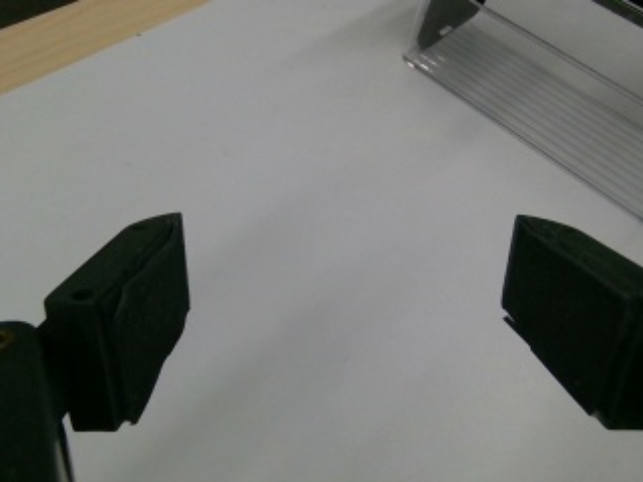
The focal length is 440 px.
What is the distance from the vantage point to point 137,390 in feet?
0.249

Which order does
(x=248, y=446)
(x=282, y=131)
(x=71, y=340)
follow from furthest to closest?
(x=282, y=131) > (x=248, y=446) > (x=71, y=340)

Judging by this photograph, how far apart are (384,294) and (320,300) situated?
39 mm

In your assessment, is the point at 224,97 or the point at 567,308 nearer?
the point at 567,308

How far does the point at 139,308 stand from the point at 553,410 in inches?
9.64

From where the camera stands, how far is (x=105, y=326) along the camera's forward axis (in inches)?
2.67

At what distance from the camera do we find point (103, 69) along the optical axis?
329 millimetres

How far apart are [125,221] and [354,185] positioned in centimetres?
15.0

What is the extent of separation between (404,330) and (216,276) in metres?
0.115

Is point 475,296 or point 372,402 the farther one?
point 475,296

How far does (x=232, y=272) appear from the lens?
0.853 feet

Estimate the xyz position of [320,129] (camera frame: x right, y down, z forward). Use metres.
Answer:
(-0.001, -0.083, 0.324)

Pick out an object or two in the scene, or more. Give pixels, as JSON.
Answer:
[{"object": "clear tray", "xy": [587, 111]}]

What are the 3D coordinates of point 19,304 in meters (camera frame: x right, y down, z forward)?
(-0.165, 0.035, 0.235)

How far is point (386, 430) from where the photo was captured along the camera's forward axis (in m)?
0.226

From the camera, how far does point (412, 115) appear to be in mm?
342

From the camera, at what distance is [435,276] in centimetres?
27.4

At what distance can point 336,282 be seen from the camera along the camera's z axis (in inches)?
10.41
